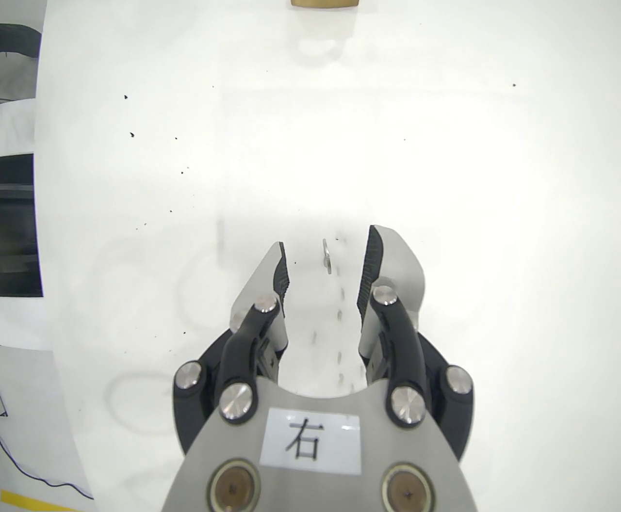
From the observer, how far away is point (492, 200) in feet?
0.480

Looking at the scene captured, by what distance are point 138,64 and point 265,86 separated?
0.091 metres

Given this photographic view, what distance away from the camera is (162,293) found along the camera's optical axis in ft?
0.495

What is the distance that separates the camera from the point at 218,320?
0.495 ft

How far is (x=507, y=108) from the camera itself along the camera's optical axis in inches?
5.69

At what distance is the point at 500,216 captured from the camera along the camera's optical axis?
147mm

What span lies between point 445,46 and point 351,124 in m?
0.080

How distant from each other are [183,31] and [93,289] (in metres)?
0.189

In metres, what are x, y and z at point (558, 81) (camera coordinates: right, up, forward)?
(0.167, 0.106, 0.143)

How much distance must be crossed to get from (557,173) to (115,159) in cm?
29.8

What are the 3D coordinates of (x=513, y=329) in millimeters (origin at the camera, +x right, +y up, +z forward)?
(135, -64, 149)

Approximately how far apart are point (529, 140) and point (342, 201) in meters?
0.130

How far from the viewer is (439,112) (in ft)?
0.475

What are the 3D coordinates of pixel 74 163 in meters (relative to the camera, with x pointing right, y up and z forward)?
(-0.170, 0.051, 0.149)

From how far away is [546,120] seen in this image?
14.5cm

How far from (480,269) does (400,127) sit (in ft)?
0.347

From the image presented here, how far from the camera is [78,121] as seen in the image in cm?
14.8

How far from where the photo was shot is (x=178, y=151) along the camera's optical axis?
0.147 metres
